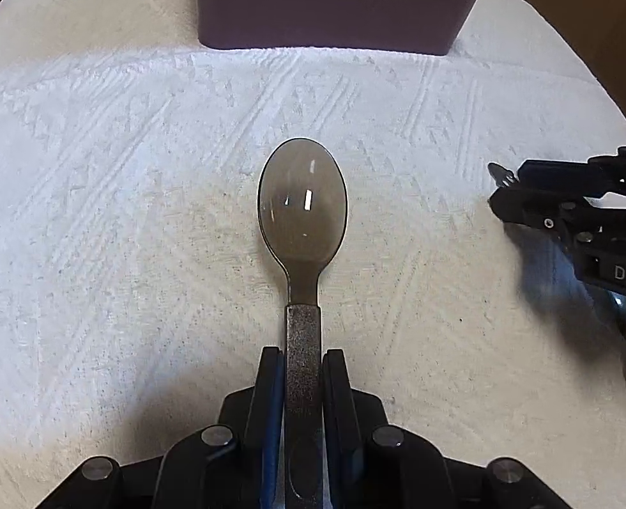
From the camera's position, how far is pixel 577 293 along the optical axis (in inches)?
7.20

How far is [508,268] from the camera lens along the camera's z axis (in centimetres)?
18.0

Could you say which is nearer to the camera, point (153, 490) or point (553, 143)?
point (153, 490)

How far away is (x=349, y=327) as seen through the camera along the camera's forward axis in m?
0.152

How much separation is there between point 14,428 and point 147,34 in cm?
23.7

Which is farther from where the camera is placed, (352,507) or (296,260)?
(296,260)

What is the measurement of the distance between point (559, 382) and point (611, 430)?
0.170 ft

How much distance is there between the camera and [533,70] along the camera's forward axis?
0.923 ft

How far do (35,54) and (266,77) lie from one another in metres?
0.167

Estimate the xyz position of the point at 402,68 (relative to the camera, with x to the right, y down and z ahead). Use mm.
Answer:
(60, -123, 236)

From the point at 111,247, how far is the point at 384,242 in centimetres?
11.8

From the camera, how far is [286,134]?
0.191 m

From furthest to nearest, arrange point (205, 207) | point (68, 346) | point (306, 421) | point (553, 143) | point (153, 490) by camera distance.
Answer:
point (553, 143), point (205, 207), point (68, 346), point (306, 421), point (153, 490)

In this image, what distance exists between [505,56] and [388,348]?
279 millimetres

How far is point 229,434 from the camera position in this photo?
0.077 meters

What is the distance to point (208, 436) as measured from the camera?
0.251ft

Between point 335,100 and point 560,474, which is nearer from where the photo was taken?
point 560,474

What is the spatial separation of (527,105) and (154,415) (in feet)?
1.000

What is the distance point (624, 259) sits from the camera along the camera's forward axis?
11.7 cm

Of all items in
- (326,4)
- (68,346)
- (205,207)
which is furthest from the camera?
(326,4)

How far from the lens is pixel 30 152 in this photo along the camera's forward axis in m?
0.161

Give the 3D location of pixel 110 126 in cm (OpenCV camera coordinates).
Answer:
(-10.4, -6.6, 17.5)

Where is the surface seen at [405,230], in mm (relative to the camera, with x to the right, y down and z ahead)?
(42, -11, 178)
